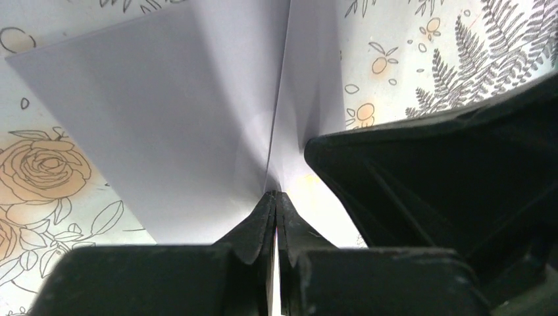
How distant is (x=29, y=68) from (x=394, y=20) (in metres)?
0.14

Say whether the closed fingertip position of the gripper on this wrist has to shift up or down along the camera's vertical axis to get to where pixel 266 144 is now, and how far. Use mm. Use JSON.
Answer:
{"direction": "up", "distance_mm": 26}

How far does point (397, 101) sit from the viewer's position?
15.6cm

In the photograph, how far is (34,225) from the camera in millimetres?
110

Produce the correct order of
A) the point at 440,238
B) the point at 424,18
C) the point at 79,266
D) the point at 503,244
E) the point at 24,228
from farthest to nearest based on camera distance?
the point at 424,18
the point at 24,228
the point at 440,238
the point at 503,244
the point at 79,266

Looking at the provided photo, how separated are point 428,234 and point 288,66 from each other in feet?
0.27

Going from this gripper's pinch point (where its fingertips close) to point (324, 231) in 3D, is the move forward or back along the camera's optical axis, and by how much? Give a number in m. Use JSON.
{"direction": "forward", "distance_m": 0.036}

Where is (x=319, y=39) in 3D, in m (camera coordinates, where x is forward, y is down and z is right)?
(0.117, -0.050, 0.016)

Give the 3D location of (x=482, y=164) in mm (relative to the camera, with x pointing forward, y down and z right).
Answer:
(72, 1, 52)

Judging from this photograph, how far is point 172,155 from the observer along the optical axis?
117 millimetres

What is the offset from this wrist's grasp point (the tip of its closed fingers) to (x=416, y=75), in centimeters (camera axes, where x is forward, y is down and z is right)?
(0.2, -6.5, 7.5)

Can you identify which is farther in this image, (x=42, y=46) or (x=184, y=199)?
(x=184, y=199)

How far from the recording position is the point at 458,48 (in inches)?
6.05

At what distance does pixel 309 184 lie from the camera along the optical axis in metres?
0.16

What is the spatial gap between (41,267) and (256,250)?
110mm

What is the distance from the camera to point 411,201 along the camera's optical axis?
96mm

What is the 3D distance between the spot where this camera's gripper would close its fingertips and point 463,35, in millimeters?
132

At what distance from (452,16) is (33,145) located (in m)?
0.19

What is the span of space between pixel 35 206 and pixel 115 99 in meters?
0.05

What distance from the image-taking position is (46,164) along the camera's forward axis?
0.329 feet

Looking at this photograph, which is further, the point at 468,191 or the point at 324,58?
the point at 324,58

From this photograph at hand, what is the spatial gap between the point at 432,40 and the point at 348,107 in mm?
55

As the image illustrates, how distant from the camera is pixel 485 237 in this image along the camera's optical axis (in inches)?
2.93

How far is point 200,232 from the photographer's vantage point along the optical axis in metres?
0.15

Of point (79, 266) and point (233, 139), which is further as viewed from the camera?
point (233, 139)

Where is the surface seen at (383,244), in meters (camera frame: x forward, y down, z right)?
(0.107, 0.032, 0.039)

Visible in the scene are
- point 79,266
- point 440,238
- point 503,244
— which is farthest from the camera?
point 440,238
